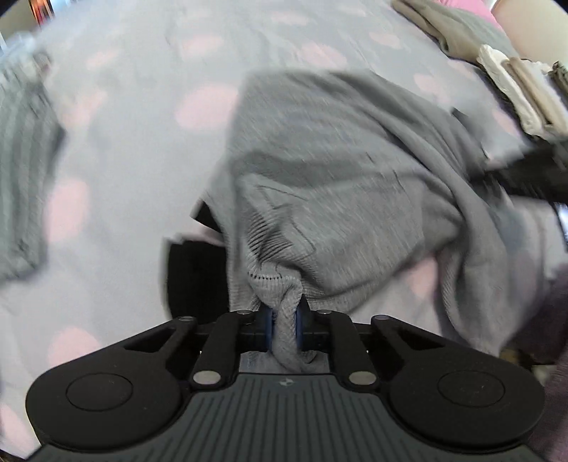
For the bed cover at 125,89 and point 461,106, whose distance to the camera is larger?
Point 461,106
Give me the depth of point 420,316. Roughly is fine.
20 centimeters
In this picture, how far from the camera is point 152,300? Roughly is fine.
18 centimeters
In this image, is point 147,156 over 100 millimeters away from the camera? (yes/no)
Yes
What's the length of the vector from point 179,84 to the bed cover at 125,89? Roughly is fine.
8 centimeters
